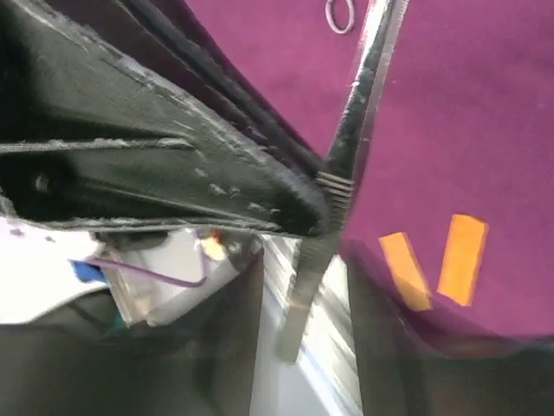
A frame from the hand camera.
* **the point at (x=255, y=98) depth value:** 102 millimeters.
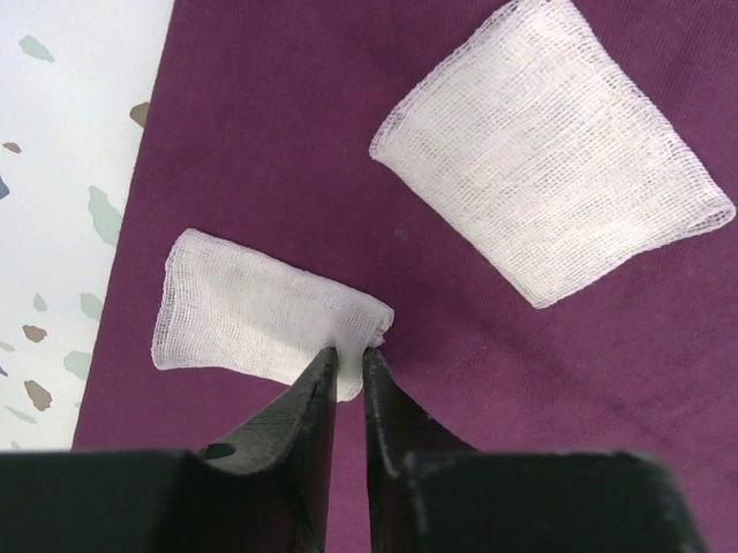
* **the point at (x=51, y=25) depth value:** 109 millimeters.
